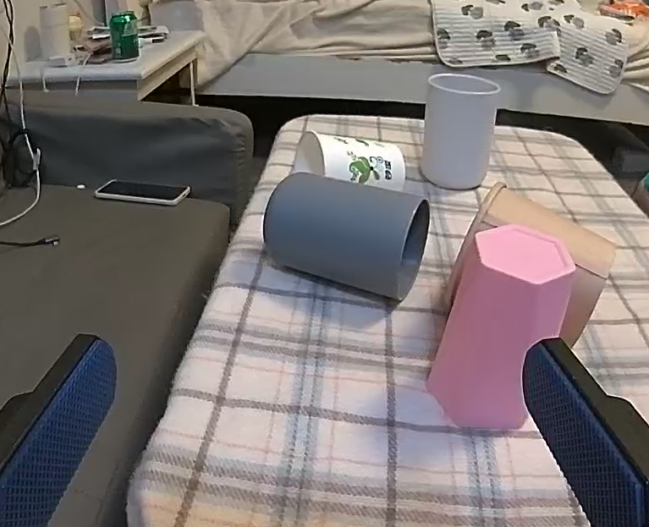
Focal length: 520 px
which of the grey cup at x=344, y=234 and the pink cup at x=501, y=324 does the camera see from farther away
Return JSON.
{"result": "grey cup"}
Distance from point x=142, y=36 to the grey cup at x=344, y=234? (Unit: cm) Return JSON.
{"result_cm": 120.2}
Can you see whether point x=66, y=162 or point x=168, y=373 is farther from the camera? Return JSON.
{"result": "point x=66, y=162"}
